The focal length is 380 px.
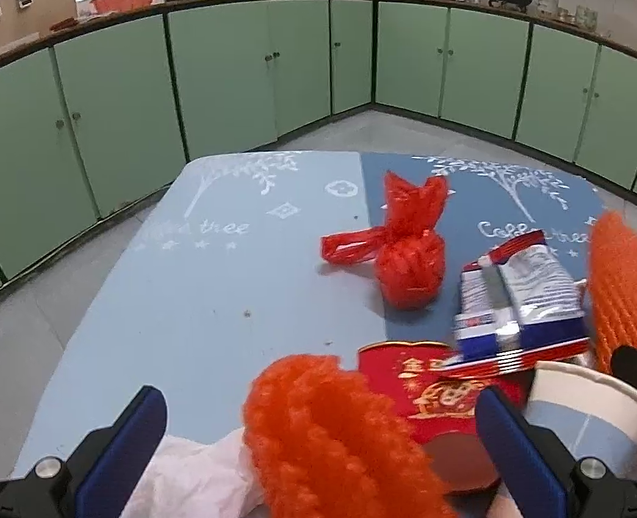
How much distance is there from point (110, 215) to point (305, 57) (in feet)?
3.84

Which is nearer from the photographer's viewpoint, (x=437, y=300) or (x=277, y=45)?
(x=437, y=300)

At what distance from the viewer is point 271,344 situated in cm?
23.1

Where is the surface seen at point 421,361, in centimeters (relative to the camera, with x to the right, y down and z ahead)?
(5.4, 5.3, 18.6)

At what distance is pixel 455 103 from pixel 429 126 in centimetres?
22.4

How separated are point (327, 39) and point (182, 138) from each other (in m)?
0.96

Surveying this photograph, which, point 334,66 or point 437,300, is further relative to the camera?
point 334,66

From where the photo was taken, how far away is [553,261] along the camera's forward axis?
0.674ft

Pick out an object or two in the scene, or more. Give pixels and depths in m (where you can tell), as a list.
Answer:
- foil wrapper [520, 295]: 0.187 m
- foam net [631, 289]
- blue table [210, 289]: 0.272 m
- knotted red bag [408, 259]: 0.229 m
- red envelope [434, 393]: 0.164 m
- white tissue [196, 509]: 0.119 m

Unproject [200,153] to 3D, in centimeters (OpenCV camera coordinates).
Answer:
(-49.0, -44.7, 147.1)

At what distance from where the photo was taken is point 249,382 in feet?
0.69

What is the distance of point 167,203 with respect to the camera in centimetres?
37.5

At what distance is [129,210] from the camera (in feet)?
4.33

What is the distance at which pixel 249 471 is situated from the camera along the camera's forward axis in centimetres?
13.5

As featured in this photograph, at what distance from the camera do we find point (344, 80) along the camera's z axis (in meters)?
1.98

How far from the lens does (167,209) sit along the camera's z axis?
364 mm

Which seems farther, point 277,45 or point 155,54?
point 277,45

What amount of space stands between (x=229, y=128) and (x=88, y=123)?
24.59 inches
